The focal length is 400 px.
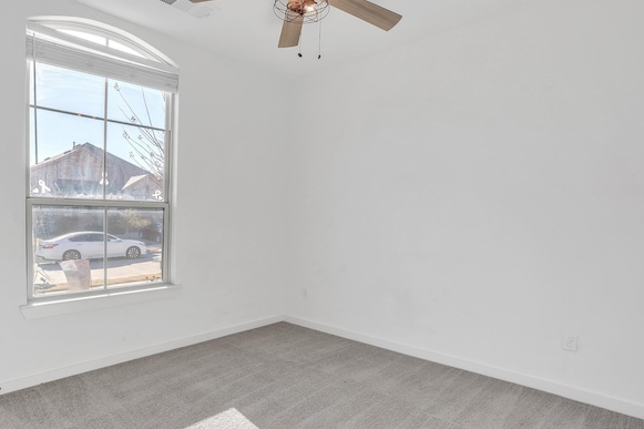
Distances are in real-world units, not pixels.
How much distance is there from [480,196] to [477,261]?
1.65 ft

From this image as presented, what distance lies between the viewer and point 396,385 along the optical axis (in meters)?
2.93

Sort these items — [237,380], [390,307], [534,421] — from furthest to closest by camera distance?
[390,307], [237,380], [534,421]

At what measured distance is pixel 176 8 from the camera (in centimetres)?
290

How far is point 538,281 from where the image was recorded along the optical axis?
2.89m

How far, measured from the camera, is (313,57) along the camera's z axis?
3.86 metres

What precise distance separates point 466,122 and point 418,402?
2.11m

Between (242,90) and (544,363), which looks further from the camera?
(242,90)

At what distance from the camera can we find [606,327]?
2626 millimetres

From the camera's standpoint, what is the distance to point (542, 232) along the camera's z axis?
286cm

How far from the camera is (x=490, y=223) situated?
3102mm

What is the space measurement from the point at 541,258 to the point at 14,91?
375 cm

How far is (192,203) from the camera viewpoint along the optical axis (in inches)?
144

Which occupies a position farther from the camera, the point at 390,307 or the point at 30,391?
the point at 390,307

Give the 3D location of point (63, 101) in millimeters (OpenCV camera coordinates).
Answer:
(-1914, -837, 2935)

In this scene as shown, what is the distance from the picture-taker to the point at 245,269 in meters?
4.14

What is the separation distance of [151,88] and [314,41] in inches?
57.1

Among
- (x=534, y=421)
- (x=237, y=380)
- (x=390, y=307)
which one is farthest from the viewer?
(x=390, y=307)

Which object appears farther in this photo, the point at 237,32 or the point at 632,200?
the point at 237,32

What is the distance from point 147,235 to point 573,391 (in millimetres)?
3421

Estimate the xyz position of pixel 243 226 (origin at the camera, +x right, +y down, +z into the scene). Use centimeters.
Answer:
(-81, 12, 410)

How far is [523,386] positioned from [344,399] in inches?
51.8

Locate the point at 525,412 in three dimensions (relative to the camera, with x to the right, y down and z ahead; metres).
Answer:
(1.28, 1.24, 2.56)
